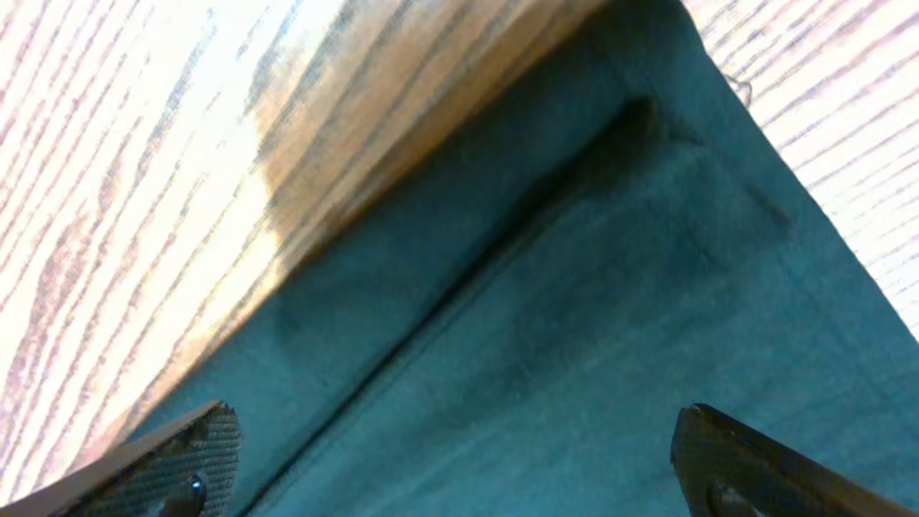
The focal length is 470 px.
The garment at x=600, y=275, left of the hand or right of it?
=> right
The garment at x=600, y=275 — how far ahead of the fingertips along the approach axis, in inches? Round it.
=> 3 in
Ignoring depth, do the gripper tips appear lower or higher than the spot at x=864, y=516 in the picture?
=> higher
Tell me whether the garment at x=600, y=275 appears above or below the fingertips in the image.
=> above
